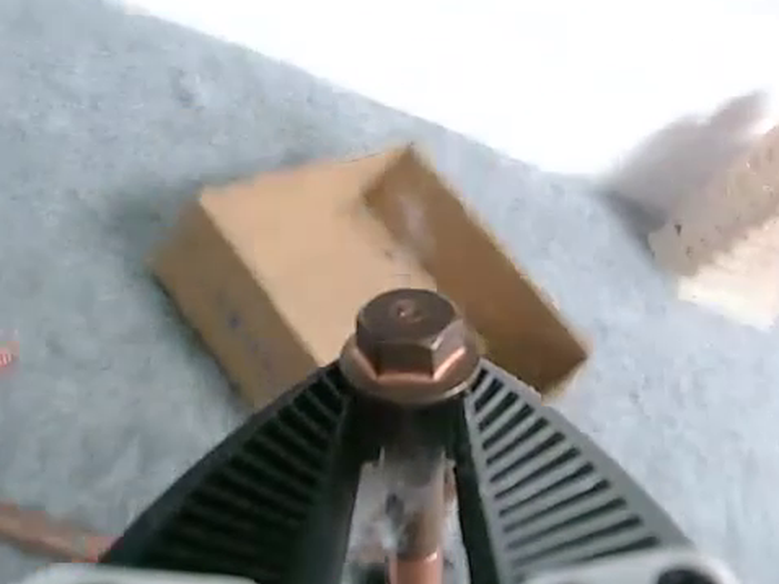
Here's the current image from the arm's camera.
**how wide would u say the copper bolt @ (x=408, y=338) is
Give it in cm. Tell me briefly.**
Maybe 2.0cm.

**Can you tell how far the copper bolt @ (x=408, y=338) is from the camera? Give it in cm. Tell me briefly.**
Estimated at 11.1cm.

